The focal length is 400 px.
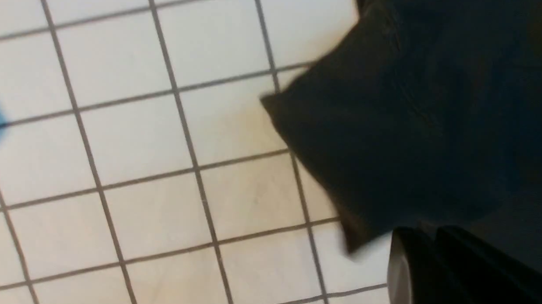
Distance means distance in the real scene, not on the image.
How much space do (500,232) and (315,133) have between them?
10.8cm

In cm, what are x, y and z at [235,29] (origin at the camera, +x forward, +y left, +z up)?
(18.9, 1.7, 5.8)

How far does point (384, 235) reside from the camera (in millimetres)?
202

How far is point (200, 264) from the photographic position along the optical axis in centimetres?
20.2

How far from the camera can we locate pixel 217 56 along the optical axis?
0.19m

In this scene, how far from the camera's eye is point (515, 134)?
194 millimetres

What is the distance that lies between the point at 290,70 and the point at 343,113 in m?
0.03

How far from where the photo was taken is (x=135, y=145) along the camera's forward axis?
0.635 feet

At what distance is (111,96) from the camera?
0.19 metres

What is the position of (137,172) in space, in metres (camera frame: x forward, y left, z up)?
(0.195, 0.065, -0.010)

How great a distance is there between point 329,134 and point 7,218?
0.539 ft

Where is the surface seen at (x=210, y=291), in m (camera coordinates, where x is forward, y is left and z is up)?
(0.204, 0.031, -0.072)

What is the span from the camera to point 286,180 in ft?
0.65

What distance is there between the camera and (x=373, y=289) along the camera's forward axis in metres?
0.21

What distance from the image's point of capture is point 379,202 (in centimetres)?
19.9

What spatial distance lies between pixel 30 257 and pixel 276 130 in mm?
138

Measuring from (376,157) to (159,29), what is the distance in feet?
0.40

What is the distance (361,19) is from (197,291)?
158 millimetres
